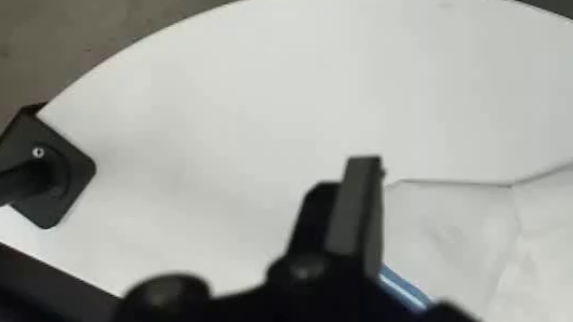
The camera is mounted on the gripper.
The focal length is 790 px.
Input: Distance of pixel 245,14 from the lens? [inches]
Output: About 28.4 inches from the camera.
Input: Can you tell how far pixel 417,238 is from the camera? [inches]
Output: Close to 27.1 inches.
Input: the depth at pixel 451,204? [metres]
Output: Roughly 0.681 metres from the viewpoint.
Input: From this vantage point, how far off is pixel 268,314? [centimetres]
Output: Approximately 11.8 centimetres.
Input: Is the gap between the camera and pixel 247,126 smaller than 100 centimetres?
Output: yes
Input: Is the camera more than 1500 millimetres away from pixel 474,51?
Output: no
